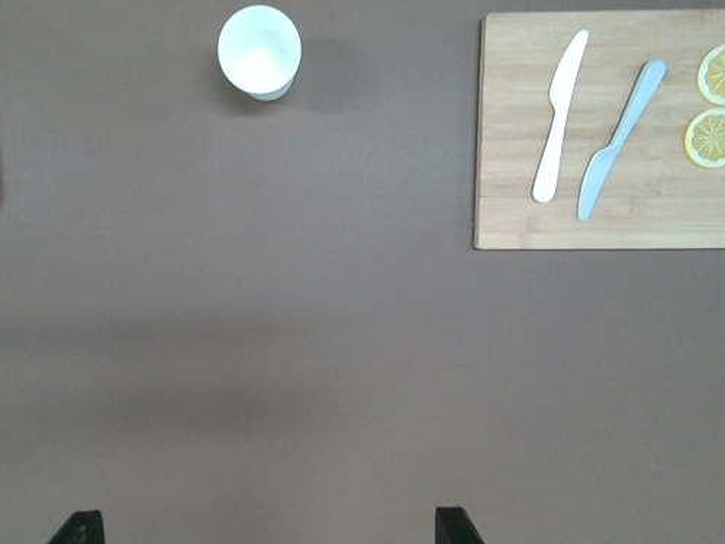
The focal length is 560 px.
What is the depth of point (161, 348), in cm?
63.9
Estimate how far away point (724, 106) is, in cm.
57.6
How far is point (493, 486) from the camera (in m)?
0.656
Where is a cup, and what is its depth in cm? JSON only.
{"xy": [260, 50], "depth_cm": 53.5}
